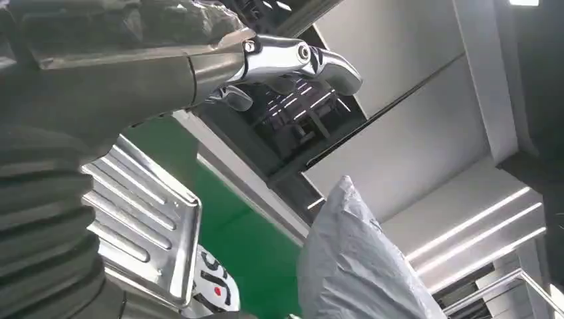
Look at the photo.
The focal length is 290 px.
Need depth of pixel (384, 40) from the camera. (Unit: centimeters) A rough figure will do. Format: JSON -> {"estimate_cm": 255}
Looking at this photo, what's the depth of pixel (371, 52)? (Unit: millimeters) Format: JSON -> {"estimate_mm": 2593}
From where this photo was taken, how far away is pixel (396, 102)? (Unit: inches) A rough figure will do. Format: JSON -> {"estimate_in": 111}
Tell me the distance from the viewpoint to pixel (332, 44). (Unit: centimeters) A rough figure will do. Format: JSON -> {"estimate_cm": 254}
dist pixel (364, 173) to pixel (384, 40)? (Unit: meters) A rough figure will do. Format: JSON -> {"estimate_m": 1.34}
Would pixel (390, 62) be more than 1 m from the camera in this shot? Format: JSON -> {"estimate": true}
